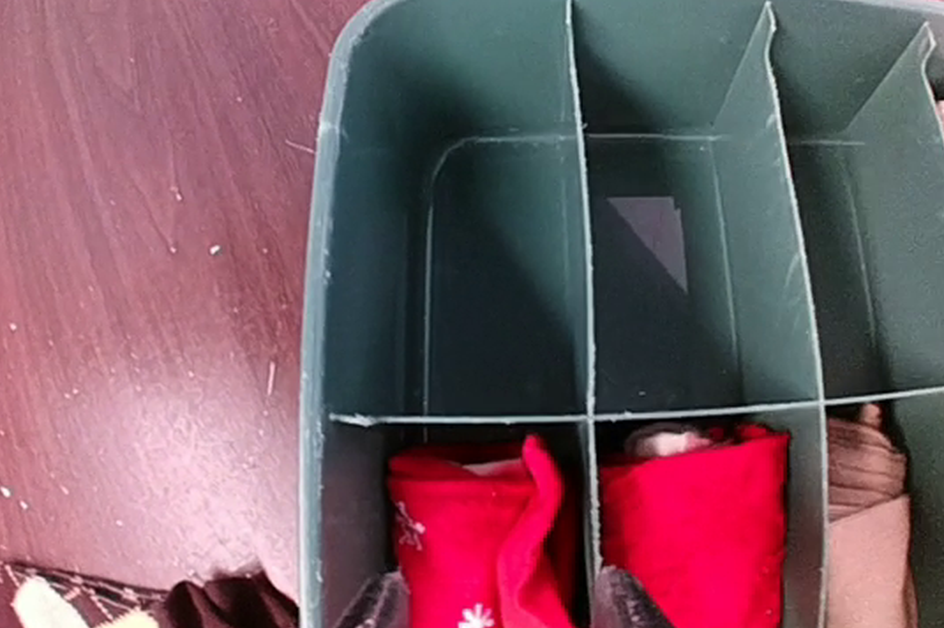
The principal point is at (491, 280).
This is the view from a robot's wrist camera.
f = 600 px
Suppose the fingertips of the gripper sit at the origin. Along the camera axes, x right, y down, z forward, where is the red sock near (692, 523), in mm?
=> (50, 7, 47)
